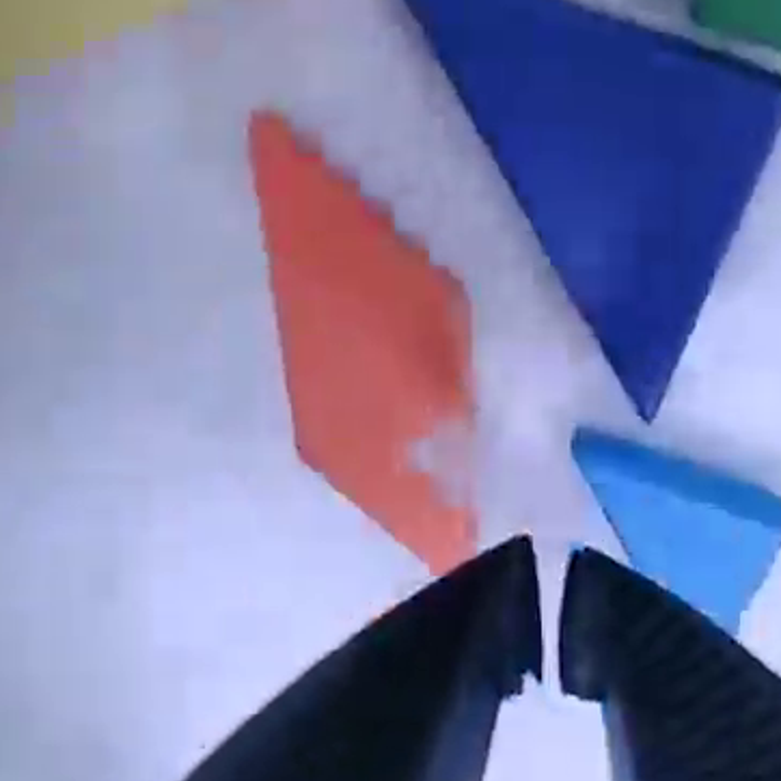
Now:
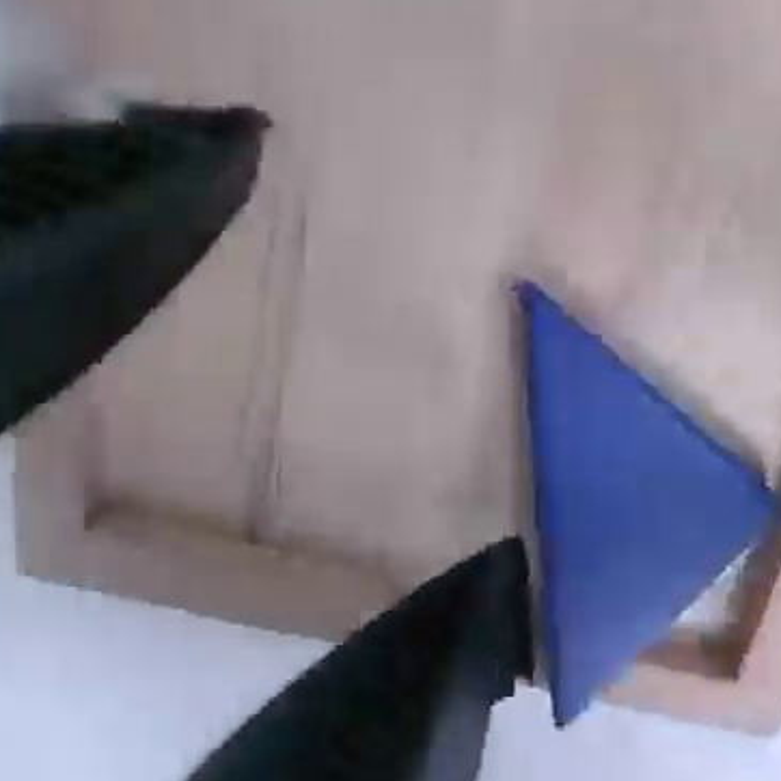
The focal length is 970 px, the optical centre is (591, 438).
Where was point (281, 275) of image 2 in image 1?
out of view
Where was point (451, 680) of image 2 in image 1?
on the gripper
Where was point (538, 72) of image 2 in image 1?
out of view
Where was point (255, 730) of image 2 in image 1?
on the gripper
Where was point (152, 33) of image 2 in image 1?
out of view
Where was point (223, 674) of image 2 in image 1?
out of view
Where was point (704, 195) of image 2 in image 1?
out of view
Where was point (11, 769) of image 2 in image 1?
out of view
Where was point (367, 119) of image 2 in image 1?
out of view
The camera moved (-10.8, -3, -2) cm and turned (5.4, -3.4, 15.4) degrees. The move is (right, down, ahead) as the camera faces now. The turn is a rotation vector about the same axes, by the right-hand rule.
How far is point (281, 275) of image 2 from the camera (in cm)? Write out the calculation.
Match in image 1: out of view, so can't triangulate
Estimated depth ≈ 13.3 cm
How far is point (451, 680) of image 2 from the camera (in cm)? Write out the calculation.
Match in image 1: it moves with the camera, so can't triangulate
Estimated depth ≈ 10.4 cm
